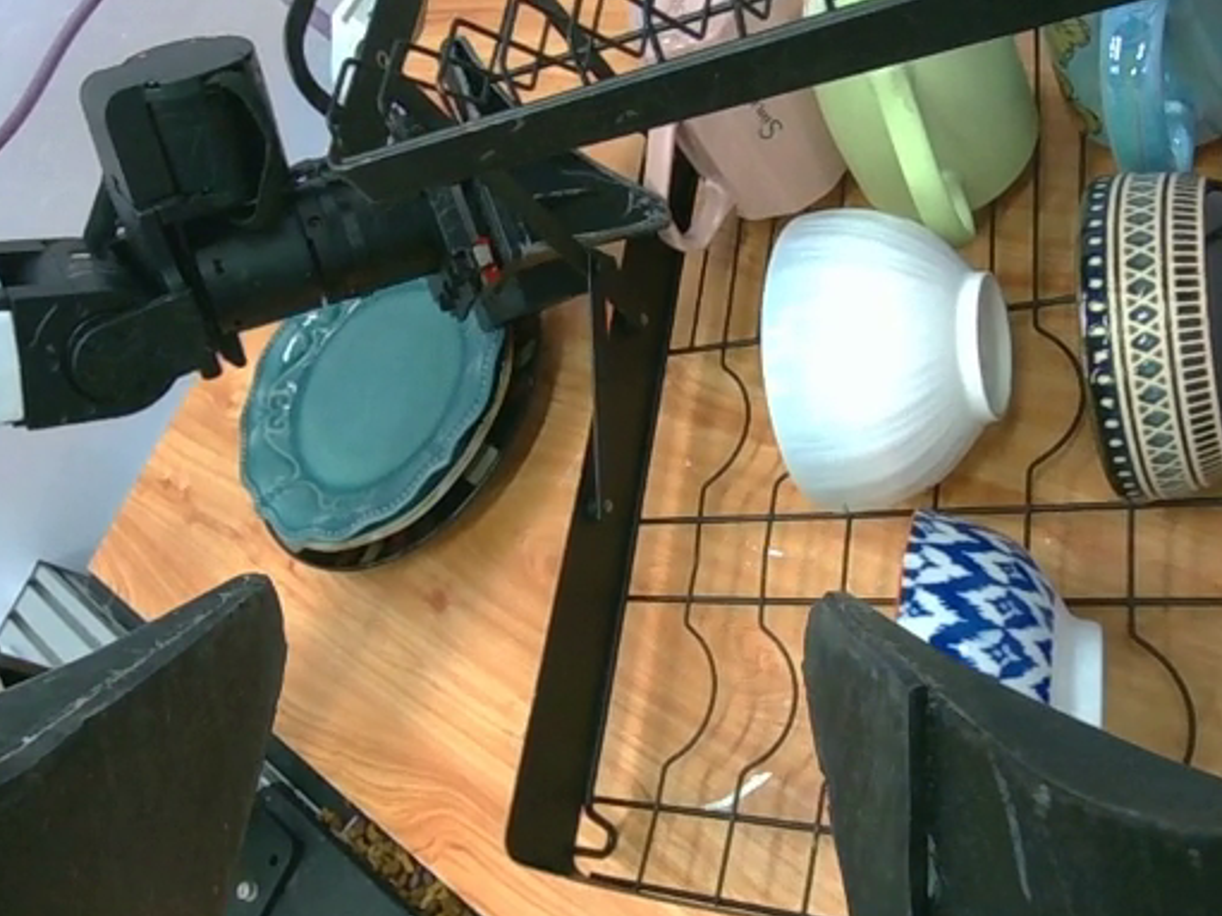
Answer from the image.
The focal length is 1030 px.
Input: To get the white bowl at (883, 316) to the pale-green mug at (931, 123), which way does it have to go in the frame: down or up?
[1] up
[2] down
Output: 1
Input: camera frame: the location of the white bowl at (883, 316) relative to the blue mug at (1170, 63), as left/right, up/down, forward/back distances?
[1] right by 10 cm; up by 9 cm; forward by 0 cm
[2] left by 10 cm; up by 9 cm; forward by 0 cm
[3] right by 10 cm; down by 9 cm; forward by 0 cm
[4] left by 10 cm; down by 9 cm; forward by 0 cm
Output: 4
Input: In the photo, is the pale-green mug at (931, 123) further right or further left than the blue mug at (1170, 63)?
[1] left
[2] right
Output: 1
